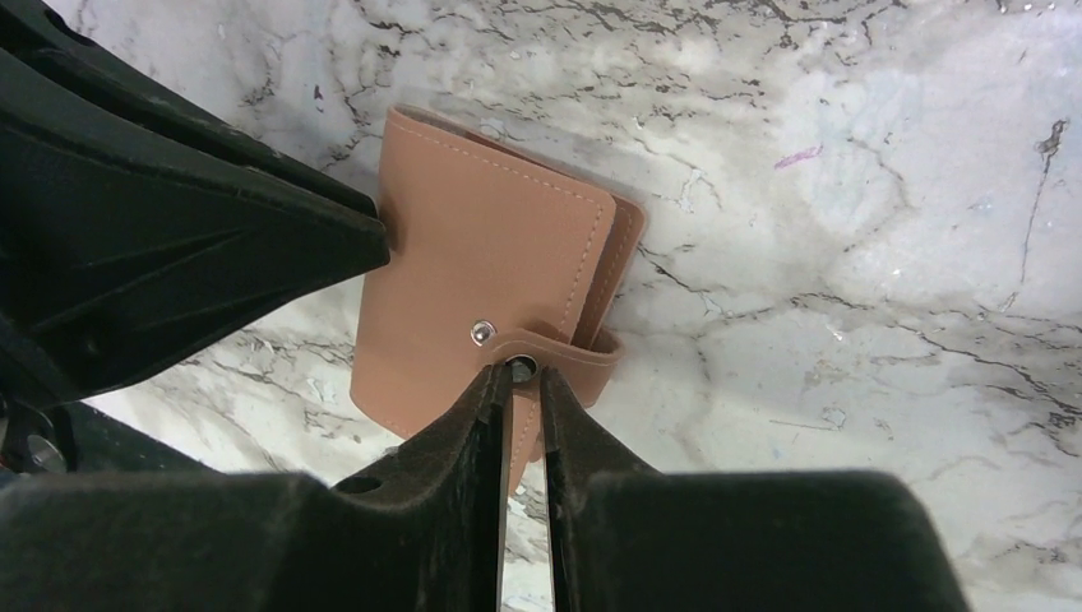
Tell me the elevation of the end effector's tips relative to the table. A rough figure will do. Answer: Approx. 4 cm
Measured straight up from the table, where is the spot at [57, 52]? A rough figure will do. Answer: Approx. 7 cm
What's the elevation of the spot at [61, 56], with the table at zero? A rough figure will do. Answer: Approx. 7 cm
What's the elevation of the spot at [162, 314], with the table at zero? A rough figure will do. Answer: Approx. 7 cm
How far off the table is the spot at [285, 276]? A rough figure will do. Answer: Approx. 5 cm
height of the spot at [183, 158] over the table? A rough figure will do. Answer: Approx. 7 cm
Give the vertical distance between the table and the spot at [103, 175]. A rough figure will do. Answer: Approx. 8 cm
